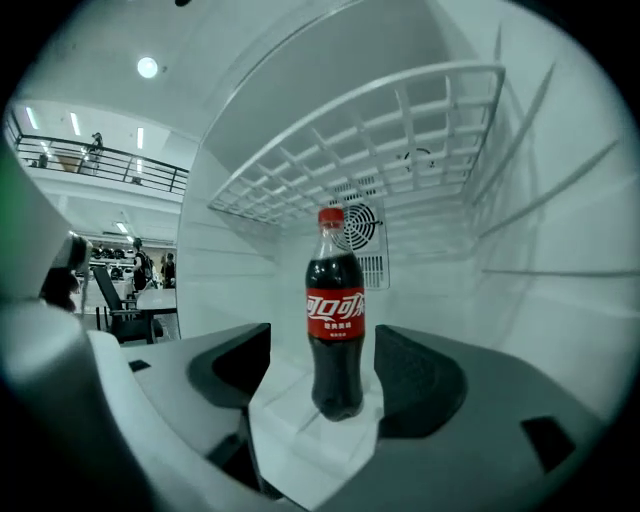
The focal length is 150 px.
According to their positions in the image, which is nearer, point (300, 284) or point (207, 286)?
point (207, 286)

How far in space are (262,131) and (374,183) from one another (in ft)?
0.628

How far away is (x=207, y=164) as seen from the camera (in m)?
0.209

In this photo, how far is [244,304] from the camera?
262mm

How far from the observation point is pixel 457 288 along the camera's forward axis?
15.9 centimetres

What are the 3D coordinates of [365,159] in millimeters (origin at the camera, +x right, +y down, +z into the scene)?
(44, -91, 131)

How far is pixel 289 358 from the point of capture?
296 millimetres

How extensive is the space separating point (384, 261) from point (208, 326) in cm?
30.2

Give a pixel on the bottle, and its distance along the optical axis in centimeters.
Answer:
(334, 321), 12.9 centimeters

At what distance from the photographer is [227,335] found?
0.062 meters

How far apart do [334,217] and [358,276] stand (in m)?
0.066

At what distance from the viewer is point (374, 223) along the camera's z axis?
0.222 metres

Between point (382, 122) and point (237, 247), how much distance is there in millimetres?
280

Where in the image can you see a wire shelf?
(351, 149)

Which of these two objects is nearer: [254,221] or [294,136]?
[294,136]

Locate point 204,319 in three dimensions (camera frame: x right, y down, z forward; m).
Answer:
(-0.187, 0.109, 0.197)

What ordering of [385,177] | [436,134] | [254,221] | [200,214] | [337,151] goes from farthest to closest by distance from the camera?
[254,221] → [337,151] → [200,214] → [385,177] → [436,134]

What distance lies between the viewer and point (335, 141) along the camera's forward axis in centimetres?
11.0

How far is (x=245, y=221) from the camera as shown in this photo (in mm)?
275
